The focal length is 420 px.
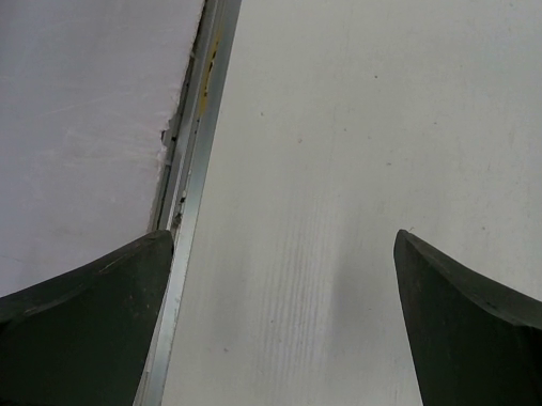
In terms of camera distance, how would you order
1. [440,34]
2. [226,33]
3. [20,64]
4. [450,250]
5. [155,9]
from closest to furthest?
[450,250]
[440,34]
[226,33]
[155,9]
[20,64]

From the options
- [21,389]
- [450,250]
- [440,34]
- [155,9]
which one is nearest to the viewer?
[21,389]

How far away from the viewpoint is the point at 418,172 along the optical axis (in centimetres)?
27.1

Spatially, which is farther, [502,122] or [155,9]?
[155,9]

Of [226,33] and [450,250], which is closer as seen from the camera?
[450,250]

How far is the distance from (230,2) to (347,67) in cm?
12.3

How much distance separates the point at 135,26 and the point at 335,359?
0.32 meters

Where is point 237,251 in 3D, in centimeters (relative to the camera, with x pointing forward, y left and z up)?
(30.1, 2.3, -3.4)

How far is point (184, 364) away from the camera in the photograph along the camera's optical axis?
29.7 cm

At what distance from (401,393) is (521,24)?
0.833 feet

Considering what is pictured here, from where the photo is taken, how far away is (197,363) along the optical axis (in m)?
0.29

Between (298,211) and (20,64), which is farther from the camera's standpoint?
(20,64)

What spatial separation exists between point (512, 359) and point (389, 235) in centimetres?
20.4

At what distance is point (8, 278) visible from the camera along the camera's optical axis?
1.180ft

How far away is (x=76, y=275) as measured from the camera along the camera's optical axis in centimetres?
10.5

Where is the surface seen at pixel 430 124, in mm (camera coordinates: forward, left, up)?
(274, -107, 53)

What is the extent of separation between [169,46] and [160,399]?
274 mm

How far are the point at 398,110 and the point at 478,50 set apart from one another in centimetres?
6.7

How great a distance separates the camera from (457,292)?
0.09 m

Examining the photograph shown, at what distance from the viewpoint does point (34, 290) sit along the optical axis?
0.10 metres

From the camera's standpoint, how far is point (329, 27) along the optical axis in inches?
12.30

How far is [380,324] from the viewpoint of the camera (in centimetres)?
26.1

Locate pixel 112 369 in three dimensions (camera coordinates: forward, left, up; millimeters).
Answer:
(109, 40, -42)
